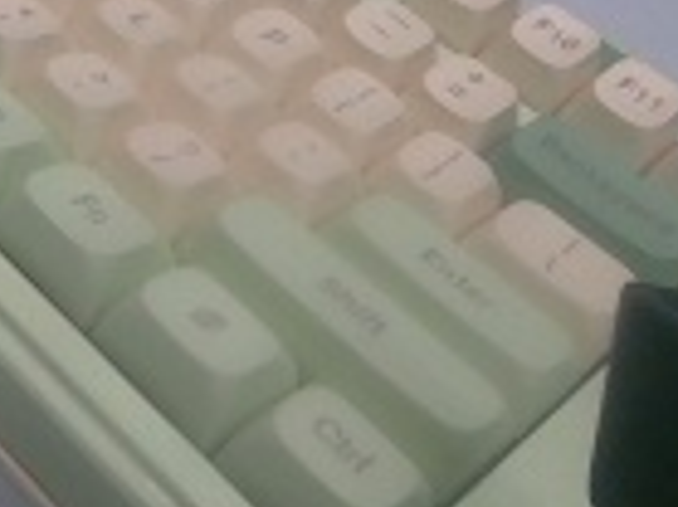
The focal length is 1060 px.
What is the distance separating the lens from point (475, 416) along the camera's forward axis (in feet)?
0.452

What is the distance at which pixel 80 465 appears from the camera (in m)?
0.127

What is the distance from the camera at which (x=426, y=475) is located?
0.134m

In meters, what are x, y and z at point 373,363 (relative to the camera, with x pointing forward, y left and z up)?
(0.138, -0.004, -0.014)

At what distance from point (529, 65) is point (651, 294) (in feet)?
0.360

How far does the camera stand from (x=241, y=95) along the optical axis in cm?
17.0

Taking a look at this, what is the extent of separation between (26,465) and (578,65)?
4.83 inches

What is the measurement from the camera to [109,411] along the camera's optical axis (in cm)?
12.8

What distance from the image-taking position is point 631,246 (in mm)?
173

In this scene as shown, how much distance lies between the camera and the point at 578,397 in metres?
0.156

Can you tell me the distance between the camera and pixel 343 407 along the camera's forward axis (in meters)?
0.131

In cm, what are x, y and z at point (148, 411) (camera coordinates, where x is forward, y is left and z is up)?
(12.9, 2.4, -2.0)

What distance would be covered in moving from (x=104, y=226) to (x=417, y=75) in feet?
0.241

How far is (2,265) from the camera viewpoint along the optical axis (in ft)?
0.453

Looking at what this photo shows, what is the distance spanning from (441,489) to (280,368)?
0.025 m

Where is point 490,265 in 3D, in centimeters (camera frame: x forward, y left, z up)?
(16.7, -2.2, -0.2)

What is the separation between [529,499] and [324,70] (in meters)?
0.082
